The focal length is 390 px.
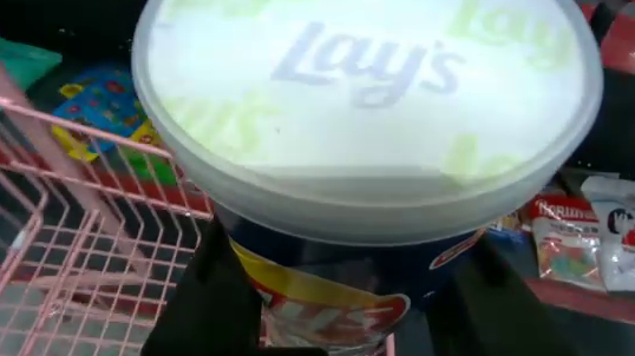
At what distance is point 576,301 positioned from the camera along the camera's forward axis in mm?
648

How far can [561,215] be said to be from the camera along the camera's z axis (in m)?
0.68

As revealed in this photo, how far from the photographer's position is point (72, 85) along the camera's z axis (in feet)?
2.19

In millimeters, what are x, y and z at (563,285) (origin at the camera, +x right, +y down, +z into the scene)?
(406, 179, 640)

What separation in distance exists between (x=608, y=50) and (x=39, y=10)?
817 mm

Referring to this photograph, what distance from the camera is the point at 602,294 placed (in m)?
0.66

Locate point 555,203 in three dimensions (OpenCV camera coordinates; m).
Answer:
(0.431, 0.046, 0.703)

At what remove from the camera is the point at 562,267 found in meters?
0.65

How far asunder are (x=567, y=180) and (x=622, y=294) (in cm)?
22.5

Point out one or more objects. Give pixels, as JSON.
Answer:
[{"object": "white lid", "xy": [367, 71]}]

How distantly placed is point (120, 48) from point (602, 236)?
0.94 meters

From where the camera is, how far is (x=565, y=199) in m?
0.72

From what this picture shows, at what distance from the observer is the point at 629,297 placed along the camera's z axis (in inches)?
26.23

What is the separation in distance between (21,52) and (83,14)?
0.15 meters

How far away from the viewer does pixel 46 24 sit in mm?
676
